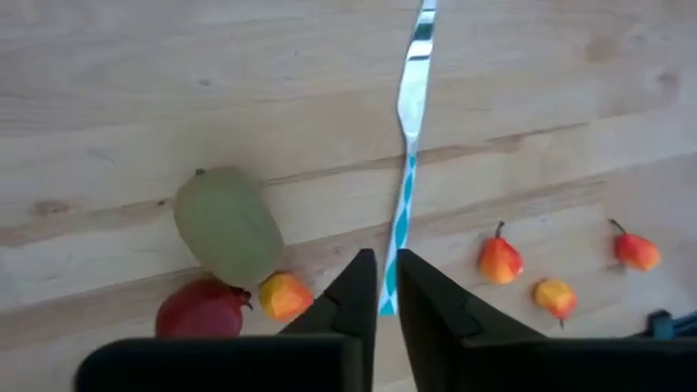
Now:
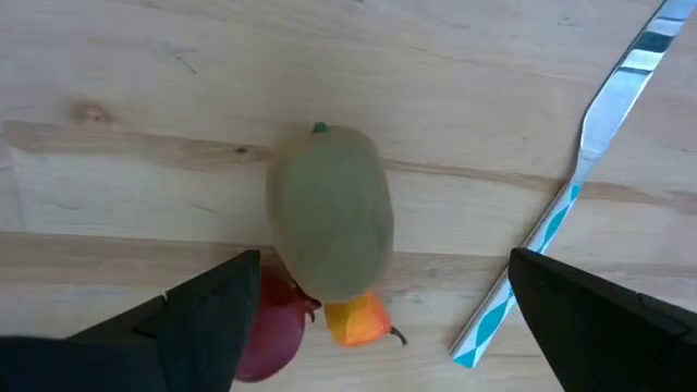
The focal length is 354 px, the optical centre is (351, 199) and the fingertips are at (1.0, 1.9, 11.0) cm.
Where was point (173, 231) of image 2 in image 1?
[129, 273]
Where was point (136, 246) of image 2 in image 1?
[106, 292]
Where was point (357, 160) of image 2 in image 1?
[231, 184]
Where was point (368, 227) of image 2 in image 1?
[254, 232]
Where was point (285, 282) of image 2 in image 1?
[221, 286]
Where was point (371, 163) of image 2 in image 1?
[244, 187]
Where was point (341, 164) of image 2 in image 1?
[218, 190]
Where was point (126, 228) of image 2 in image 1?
[95, 281]
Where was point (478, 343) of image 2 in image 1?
[390, 293]
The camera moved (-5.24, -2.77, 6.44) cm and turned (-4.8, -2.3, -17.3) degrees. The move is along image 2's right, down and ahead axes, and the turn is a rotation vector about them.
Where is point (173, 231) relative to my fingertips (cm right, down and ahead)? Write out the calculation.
Same point in image 1: (129, 273)
Lens distortion: small
Corrected for the turn = (129, 273) rotated by (4.8, 2.3, 17.3) degrees = (142, 177)
Shift in y = 177 − 231 = -54 px
Pixels from centre = 177 − 199 = -22 px
Depth = (focal length × move down − pixels from centre × move ahead) / shift = (354 × (-2.77) − (-22) × 6.44) / (-54) = (-980.58 − (-141.68)) / (-54) = -838.9 / (-54) = 15.5 cm
Right of the camera = (x − centre x) × depth / focal length = (173 − 351) × 15.5 / 354 = -7.8 cm
Down from the camera = (y − centre y) × depth / focal length = (231 − 199) × 15.5 / 354 = 1.4 cm
Offset = (right, down, depth) − fingertips = (-7.8, 1.4, 15.5) − (1.0, 1.9, 11.0) = (-8.8, -0.5, 4.5) cm
If I closed now, would that point be between the fingertips? no
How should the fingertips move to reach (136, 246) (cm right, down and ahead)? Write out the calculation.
Same point in image 1: (106, 292)
Lens distortion: small
Corrected for the turn = (106, 292) rotated by (4.8, 2.3, 17.3) degrees = (117, 188)
Shift in y = 188 − 246 = -58 px
Pixels from centre = 188 − 199 = -11 px
Depth = (focal length × move down − pixels from centre × move ahead) / shift = (354 × (-2.77) − (-11) × 6.44) / (-58) = (-980.58 − (-70.84)) / (-58) = -909.74 / (-58) = 15.7 cm
Right of the camera = (x − centre x) × depth / focal length = (136 − 351) × 15.7 / 354 = -9.5 cm
Down from the camera = (y − centre y) × depth / focal length = (246 − 199) × 15.7 / 354 = 2.1 cm
Offset = (right, down, depth) − fingertips = (-9.5, 2.1, 15.7) − (1.0, 1.9, 11.0) = (-10.5, 0.2, 4.7) cm
If I closed now, would that point be between the fingertips? no
